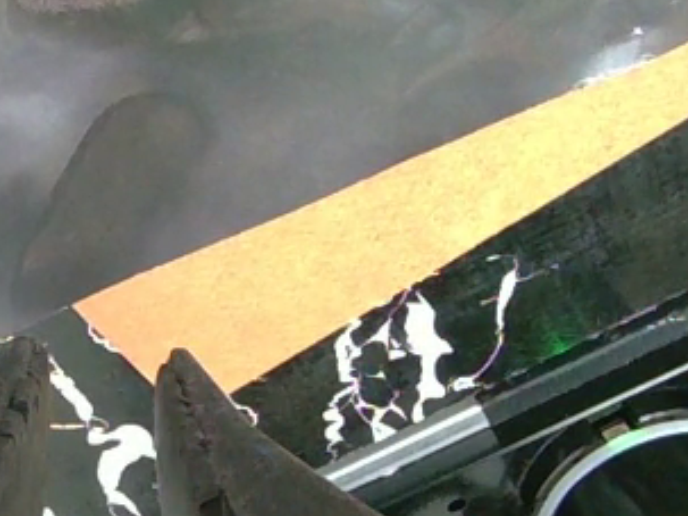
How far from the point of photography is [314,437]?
0.289m

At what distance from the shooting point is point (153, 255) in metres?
0.230

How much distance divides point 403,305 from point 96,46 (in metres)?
0.112

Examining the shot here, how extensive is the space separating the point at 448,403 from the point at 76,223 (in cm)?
12.8

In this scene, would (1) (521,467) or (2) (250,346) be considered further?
(1) (521,467)

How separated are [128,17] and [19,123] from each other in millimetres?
33

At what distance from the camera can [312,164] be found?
228 millimetres

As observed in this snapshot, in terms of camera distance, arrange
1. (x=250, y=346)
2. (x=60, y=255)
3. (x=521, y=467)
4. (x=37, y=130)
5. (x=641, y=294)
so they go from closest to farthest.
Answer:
(x=37, y=130) < (x=60, y=255) < (x=250, y=346) < (x=641, y=294) < (x=521, y=467)

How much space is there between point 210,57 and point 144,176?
0.102 ft

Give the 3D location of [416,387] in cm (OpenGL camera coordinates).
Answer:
(1.9, -3.6, -28.8)

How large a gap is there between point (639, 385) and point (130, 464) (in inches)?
5.86

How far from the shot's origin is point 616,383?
0.311 meters

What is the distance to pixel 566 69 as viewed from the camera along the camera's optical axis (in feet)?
0.768

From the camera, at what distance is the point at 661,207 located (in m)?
0.272

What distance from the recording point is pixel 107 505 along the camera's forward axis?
282 mm

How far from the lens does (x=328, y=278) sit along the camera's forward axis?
25.1 cm

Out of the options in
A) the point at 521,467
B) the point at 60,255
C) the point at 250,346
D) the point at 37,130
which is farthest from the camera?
the point at 521,467

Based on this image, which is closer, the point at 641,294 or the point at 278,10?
the point at 278,10

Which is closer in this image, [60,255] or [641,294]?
[60,255]

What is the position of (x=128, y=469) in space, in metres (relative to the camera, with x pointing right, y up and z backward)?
(-0.061, -0.060, -0.276)

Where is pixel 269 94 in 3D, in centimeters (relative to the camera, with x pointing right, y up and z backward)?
(-1.7, 3.5, -21.4)

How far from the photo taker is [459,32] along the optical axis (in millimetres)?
220

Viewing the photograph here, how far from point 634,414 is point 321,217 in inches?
4.85
